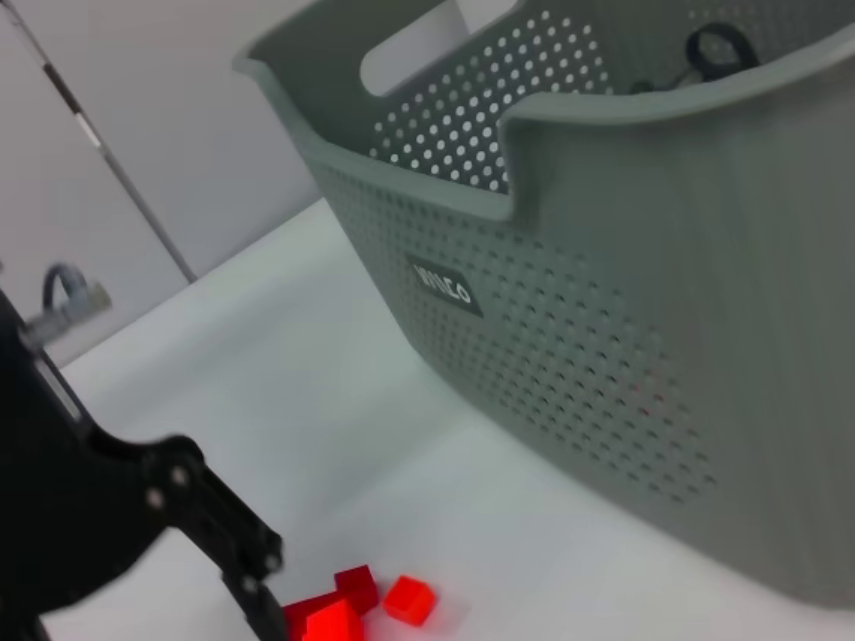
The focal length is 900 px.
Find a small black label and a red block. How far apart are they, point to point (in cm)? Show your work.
Small black label: pixel (446, 285), depth ≈ 36.2 cm
Red block: pixel (411, 599), depth ≈ 37.0 cm
Gap across the image ≈ 12.8 cm
Depth gap = 37.0 − 36.2 = 0.8 cm
Total distance = √(gap across the image² + depth gap²) = √(12.8² + 0.8²) = 12.8 cm
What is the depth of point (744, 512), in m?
0.28
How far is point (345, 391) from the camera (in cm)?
53.8
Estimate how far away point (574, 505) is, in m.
0.39
